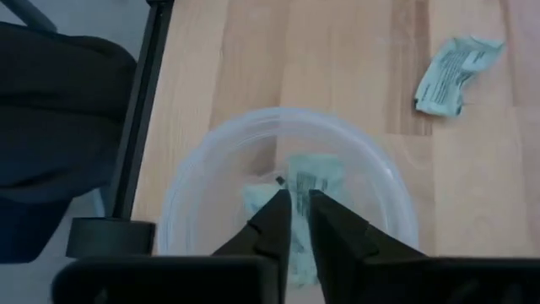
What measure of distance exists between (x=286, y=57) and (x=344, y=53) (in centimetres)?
3.9

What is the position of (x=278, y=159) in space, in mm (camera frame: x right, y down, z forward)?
(5, 2, 170)

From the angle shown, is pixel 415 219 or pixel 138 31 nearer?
pixel 415 219

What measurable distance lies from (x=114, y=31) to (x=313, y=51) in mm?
1370

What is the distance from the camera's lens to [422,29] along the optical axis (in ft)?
0.579

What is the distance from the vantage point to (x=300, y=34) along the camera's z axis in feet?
0.617

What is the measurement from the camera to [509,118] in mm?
157

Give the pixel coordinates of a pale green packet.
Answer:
(314, 178)

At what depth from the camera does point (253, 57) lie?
0.622ft

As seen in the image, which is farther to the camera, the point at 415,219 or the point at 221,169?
the point at 221,169

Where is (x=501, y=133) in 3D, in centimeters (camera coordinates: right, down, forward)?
(13.3, -1.3, 15.6)

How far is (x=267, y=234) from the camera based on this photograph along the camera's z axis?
0.224 feet

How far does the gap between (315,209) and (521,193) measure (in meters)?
0.135

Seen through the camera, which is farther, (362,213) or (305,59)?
(305,59)

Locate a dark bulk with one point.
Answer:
[59,111]

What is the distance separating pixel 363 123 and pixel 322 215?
0.102 m

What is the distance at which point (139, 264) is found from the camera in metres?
0.035

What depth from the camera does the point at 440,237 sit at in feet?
0.491

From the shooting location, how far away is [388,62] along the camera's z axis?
0.574 feet
